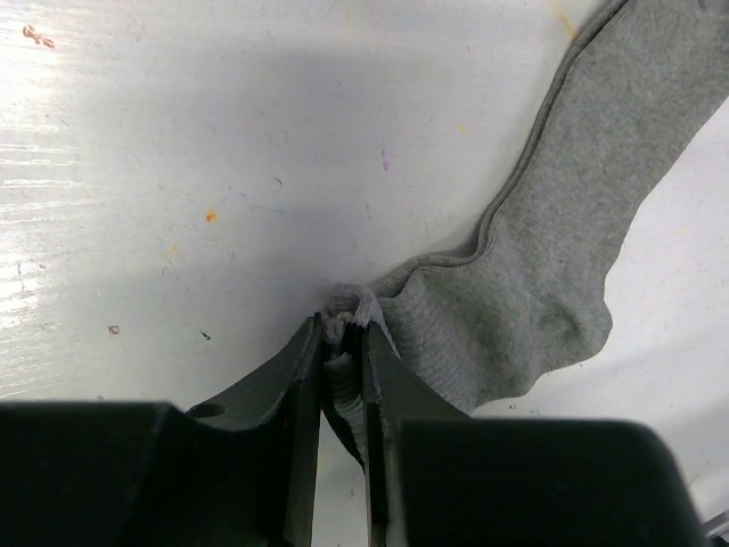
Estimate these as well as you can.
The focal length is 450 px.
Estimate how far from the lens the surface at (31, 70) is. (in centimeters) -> I'd say 10.2 cm.
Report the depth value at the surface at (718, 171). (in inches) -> The depth is 8.9 in.
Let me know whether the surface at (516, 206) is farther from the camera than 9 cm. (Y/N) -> Y
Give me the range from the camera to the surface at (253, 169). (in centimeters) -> That's 13.1 cm.
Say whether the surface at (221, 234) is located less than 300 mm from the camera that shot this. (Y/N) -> Y
